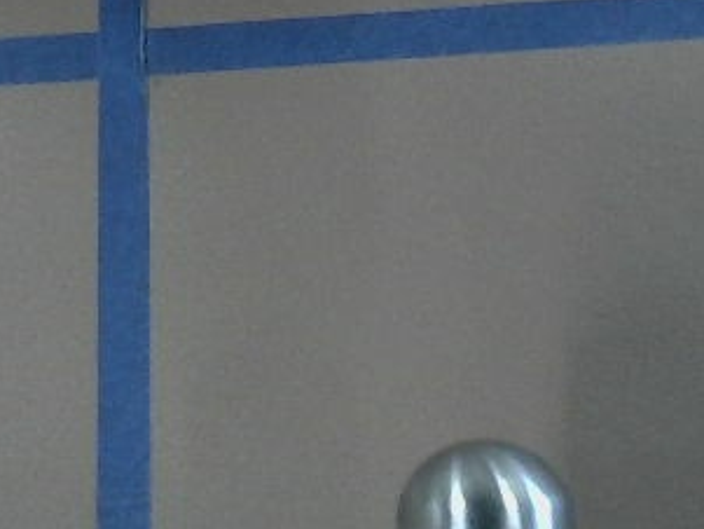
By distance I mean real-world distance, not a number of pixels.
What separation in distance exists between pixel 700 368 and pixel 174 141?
0.108m

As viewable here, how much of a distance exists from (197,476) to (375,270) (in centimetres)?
5.0

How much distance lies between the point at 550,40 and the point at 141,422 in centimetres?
10.6

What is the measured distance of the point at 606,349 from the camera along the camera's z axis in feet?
0.644

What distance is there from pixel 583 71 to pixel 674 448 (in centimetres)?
7.3

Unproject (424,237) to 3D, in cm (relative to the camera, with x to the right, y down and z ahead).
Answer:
(1.4, -0.5, 20.4)

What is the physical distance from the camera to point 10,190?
0.214 meters

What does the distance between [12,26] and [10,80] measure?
0.037 feet

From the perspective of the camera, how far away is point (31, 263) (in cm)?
21.1

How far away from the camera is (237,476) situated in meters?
0.199

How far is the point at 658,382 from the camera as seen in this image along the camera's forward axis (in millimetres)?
194

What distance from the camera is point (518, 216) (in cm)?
20.3

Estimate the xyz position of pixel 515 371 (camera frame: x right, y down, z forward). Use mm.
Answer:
(30, 19, 197)

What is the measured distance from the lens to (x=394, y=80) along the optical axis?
21.0cm

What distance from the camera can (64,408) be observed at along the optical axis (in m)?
0.205

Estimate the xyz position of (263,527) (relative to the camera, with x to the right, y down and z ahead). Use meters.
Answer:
(-0.016, 0.047, 0.197)

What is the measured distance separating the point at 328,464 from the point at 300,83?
0.073m

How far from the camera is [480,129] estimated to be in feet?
0.678

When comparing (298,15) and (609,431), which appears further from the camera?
(298,15)
